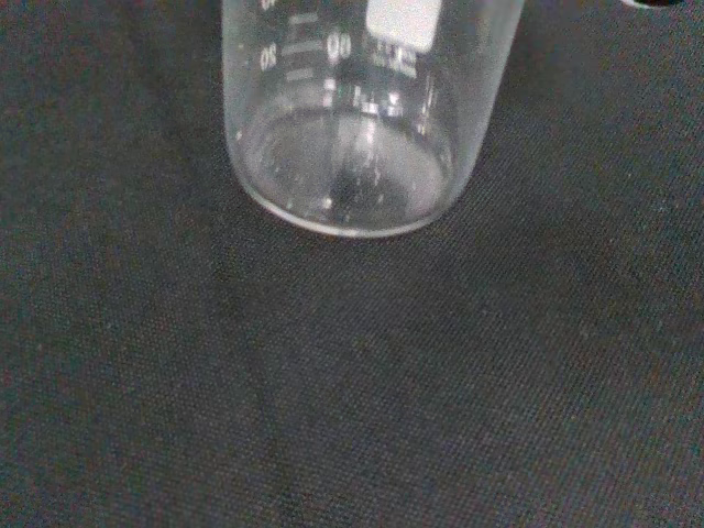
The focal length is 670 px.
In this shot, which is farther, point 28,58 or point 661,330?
point 28,58

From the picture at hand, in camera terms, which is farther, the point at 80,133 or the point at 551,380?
the point at 80,133

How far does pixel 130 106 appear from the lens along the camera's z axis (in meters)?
0.16

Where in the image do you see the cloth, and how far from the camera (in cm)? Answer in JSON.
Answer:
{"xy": [352, 386], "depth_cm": 11.9}

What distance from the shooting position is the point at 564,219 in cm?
14.3

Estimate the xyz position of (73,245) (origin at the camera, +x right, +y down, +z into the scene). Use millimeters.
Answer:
(-57, -4, 137)

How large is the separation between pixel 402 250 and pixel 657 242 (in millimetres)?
53

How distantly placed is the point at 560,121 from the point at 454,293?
59 mm

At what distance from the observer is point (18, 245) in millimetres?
137

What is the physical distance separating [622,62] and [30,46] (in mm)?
155

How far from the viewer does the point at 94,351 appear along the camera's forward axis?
0.402 feet

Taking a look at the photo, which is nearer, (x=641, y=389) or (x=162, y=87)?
(x=641, y=389)

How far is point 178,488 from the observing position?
108mm

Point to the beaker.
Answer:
(352, 132)

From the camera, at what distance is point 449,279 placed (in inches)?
5.25

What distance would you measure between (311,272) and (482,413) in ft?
0.14

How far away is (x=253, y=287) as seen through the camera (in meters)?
0.13

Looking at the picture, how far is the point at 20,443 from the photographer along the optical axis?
11.2 cm

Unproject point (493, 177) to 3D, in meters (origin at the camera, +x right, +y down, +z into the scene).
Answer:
(0.031, -0.020, 0.151)
